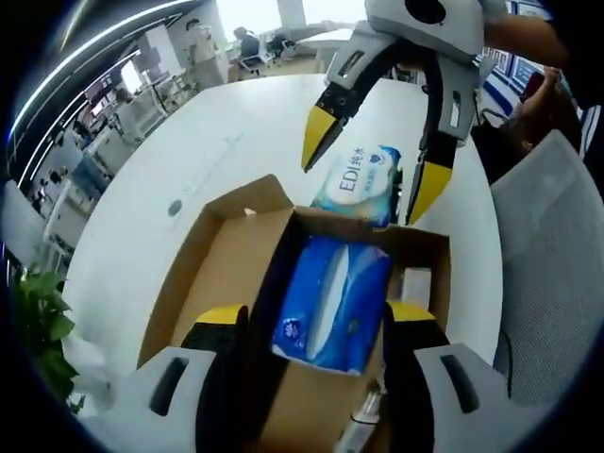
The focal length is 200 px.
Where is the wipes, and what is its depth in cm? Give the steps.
Location: (363, 179)
Edge pixels: (329, 170), (393, 189)
Size in the image = √((393 - 329)² + (189 - 170)²) = 67 px
True size ≈ 8.3 cm
Distance = focal length × true size / size in the image = 200 × 8.3 / 67 = 24.8 cm
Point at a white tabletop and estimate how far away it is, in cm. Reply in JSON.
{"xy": [189, 142], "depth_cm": 48.0}
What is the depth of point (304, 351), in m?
0.144
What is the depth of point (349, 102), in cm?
11.7
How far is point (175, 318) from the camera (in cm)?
20.1
